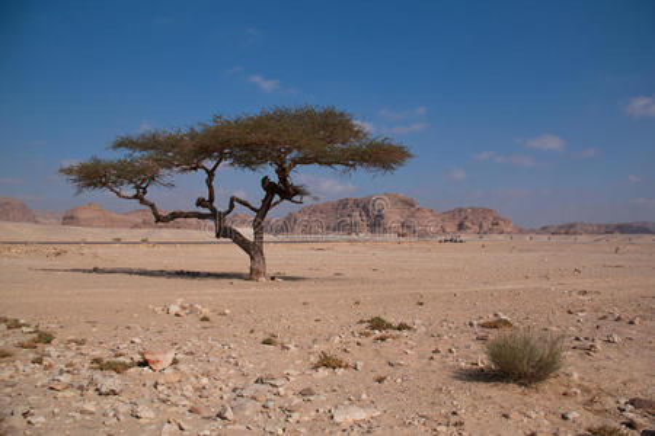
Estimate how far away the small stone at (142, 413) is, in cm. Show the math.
Edges: (131, 412), (155, 414)
Real size: about 25.2 cm
Apparent size = sqrt((155 - 131)^2 + (414 - 412)^2) = 24 px
Focal length: about 480 px
Depth = focal length * real size / apparent size = 480 * 25.2 / 24 = 504.0 cm
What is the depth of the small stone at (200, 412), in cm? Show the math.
Edges: (189, 406), (212, 415)
Real size: about 26.4 cm
Apparent size = sqrt((212 - 189)^2 + (415 - 406)^2) = 25 px
Depth = focal length * real size / apparent size = 480 * 26.4 / 25 = 506.9 cm
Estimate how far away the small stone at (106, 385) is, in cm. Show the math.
Edges: (94, 384), (122, 384)
Real size: about 33.5 cm
Apparent size = 122 - 94 = 28 px
Depth = focal length * real size / apparent size = 480 * 33.5 / 28 = 574.3 cm
